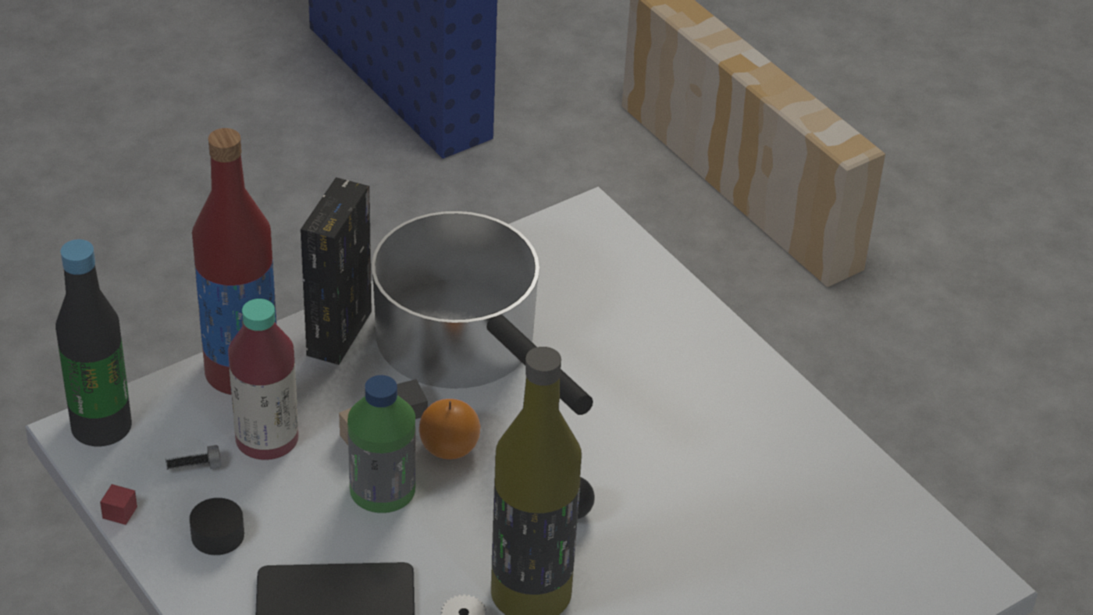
Is pixel (48,338) farther from the camera than the block near (119,504), or is it the other way around? Tell me briefly.
Of pixel (48,338) and the block near (119,504), the one with the larger depth is pixel (48,338).
is the camera less than 1 metre away from the bottle near (229,256)
no
The block near (119,504) from the bottle near (229,256), distance? Report lengths in metres. Tell me briefly.
The distance of the block near (119,504) from the bottle near (229,256) is about 0.26 metres.
Is the gap between the camera and pixel (242,128) smaller than 3 metres?
no
Compared with pixel (898,301), is pixel (464,298) closer to the camera?
yes
